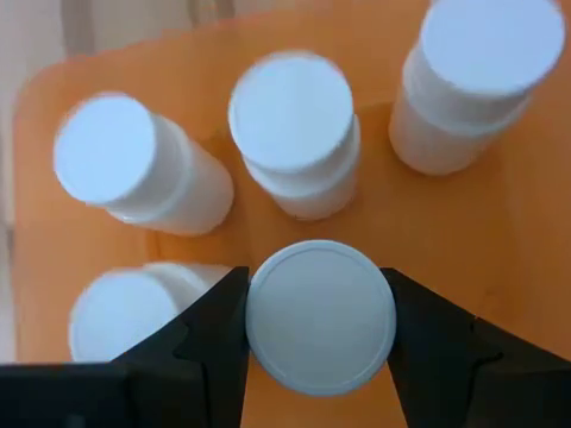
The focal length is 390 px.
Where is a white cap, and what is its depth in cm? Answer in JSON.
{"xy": [321, 321], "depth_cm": 9.0}
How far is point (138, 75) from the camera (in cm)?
20.7
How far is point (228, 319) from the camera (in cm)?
7.6
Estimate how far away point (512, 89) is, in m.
0.10
